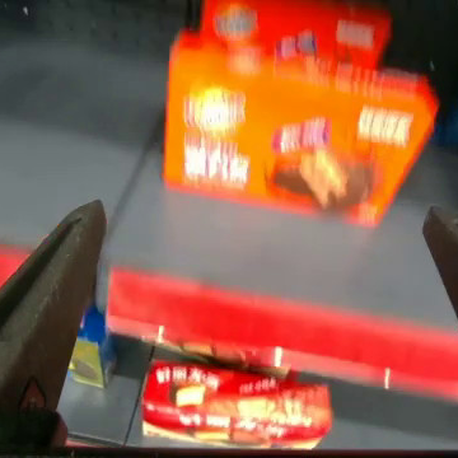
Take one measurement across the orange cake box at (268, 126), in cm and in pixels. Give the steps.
True size ≈ 18.1 cm
Edge pixels: (166, 108), (418, 154)
Size in the image = sqrt((418 - 166)^2 + (154 - 108)^2) = 256 px
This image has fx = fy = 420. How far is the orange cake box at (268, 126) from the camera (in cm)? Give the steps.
Depth = focal length * true size / size in the image = 420 * 18.1 / 256 = 29.7 cm
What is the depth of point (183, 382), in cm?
56.1
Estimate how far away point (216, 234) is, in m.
0.311
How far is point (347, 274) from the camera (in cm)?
30.5
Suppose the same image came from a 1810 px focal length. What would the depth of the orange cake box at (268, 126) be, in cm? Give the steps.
Depth = focal length * true size / size in the image = 1810 * 18.1 / 256 = 128.0 cm
